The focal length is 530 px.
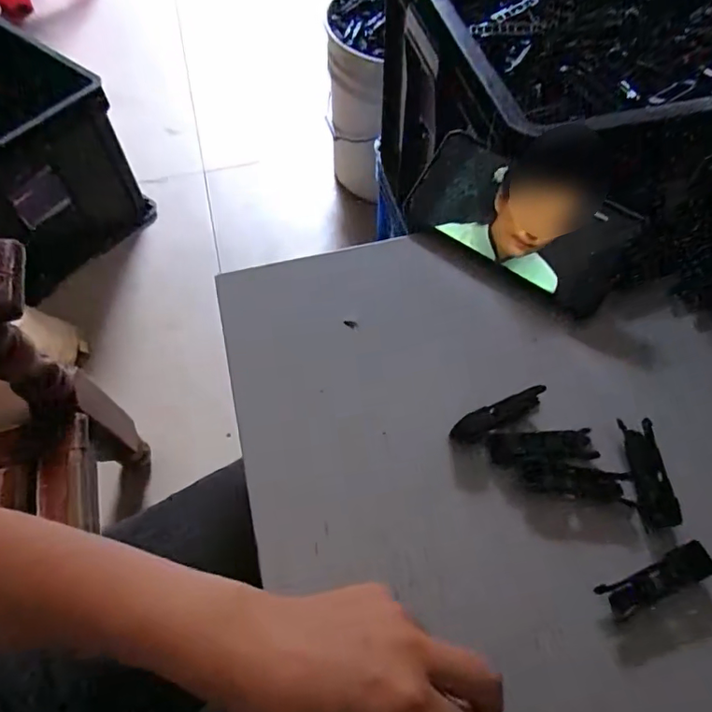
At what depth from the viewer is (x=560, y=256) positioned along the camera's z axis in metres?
0.395

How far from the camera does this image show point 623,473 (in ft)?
1.074

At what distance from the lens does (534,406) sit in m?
0.342

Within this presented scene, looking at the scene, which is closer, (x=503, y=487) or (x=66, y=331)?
(x=503, y=487)

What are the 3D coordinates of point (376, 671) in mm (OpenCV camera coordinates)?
(9, 135, 229)

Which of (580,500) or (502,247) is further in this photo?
(502,247)

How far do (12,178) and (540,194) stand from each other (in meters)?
0.995

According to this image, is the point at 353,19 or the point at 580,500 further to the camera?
the point at 353,19

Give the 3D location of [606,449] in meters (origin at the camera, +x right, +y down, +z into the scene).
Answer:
(0.157, 0.059, 0.334)

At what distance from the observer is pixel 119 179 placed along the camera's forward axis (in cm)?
113.3

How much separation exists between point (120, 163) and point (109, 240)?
203 mm

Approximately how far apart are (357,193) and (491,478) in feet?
3.485

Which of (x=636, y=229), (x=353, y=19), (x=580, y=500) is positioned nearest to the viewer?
(x=580, y=500)

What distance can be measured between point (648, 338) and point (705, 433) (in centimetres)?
7.0

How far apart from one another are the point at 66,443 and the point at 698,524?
0.599m

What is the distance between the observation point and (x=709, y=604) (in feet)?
0.939

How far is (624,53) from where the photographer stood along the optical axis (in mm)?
516

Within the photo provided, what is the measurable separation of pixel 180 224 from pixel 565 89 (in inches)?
40.86

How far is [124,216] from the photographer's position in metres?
1.199

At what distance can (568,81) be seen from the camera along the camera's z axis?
0.529 m

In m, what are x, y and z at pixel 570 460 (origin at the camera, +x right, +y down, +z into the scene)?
(0.133, 0.065, 0.331)

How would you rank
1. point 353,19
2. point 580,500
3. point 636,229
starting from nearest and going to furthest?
point 580,500, point 636,229, point 353,19

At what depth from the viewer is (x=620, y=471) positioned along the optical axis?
0.328m
